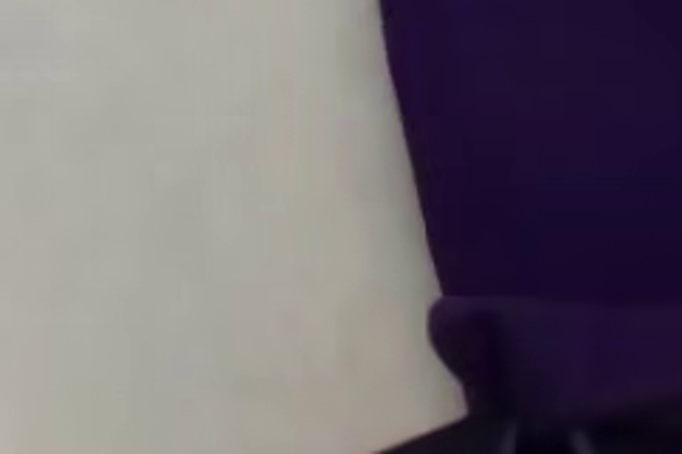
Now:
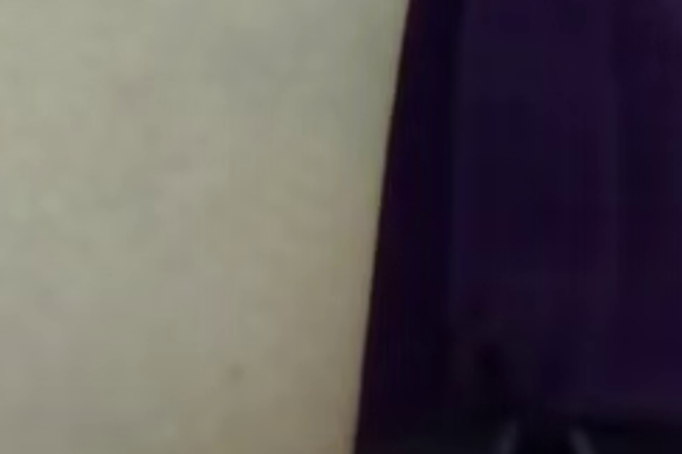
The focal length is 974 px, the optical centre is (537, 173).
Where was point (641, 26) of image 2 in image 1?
[434, 22]
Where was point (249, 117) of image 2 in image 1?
[231, 175]
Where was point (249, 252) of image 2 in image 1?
[259, 247]
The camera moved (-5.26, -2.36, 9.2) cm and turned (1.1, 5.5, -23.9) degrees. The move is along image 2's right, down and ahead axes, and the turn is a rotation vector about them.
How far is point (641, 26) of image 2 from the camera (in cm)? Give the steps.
Same point in image 1: (434, 22)
Lens distortion: small
Corrected for the turn = (434, 22) rotated by (-1.1, -5.5, 23.9) degrees = (409, -9)
Disparity in x = 409 - 641 = -232 px
Pixels from centre = 409 - 537 = -128 px
Depth = (focal length · move right - pixels from centre · move ahead) / disparity = (974 · (-5.26) - (-128) · 9.2) / (-232) = (-5123.24 - (-1177.6)) / (-232) = -3945.64 / (-232) = 17.0 cm
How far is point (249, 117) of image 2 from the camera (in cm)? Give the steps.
Same point in image 1: (231, 175)
Lens distortion: too large to triangulate
Depth by eye ≈ 14.6 cm
